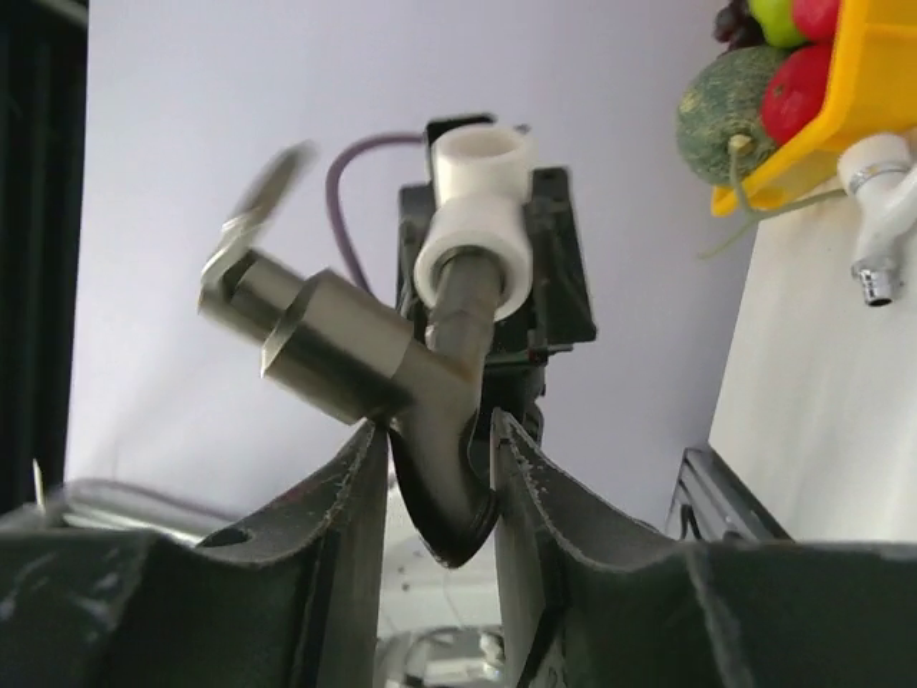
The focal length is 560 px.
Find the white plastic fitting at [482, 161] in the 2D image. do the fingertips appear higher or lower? lower
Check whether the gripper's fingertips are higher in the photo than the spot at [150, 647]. yes
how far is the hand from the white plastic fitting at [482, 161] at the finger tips 8.7 cm
